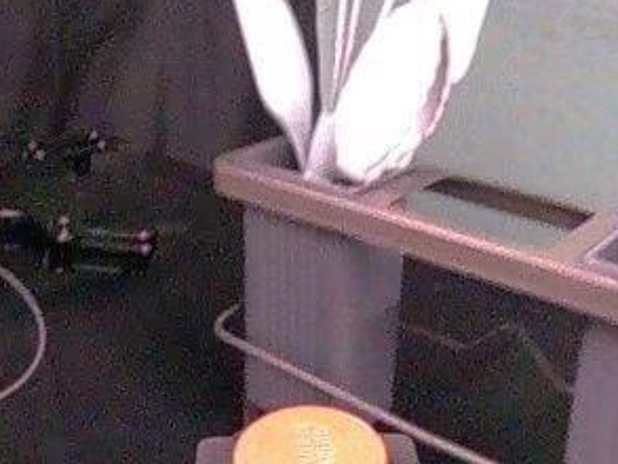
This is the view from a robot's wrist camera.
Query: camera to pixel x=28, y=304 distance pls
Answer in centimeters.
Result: Roughly 54.4 cm
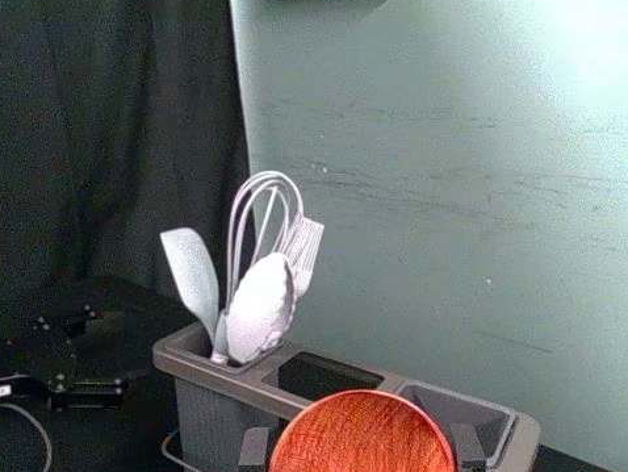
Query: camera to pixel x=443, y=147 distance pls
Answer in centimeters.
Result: Roughly 78.7 cm
